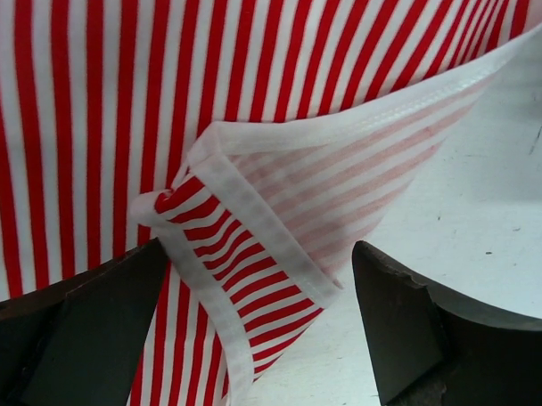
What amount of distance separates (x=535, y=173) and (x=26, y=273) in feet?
0.841

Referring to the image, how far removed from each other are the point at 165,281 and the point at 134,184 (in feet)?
0.150

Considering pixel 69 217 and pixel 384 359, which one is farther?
pixel 69 217

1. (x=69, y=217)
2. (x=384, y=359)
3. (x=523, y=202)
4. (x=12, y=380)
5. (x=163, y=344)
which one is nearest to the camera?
(x=12, y=380)

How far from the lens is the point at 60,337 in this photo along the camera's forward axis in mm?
76

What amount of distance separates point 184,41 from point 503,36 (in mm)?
133

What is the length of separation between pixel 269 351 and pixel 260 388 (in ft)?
0.128

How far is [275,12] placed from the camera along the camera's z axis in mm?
123

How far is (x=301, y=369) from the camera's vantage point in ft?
0.674

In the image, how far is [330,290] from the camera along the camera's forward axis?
0.174 meters

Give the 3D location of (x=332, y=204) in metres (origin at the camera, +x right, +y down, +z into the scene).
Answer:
(0.028, 0.001, 0.158)

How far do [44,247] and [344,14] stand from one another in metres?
0.146

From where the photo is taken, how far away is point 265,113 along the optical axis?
13.7 centimetres

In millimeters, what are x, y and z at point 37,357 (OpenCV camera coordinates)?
(-47, 31, 69)

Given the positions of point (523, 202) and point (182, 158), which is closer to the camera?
point (182, 158)

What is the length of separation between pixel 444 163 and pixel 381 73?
62mm

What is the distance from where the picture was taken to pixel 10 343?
0.061 metres

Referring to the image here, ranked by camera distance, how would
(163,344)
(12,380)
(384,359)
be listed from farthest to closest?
1. (163,344)
2. (384,359)
3. (12,380)

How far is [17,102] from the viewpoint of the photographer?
0.380 ft

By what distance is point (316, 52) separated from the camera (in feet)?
0.435

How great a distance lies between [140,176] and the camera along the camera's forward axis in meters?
0.136

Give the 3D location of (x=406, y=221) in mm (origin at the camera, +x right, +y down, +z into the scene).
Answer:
(71, 10, 181)

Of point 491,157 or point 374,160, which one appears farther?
point 491,157
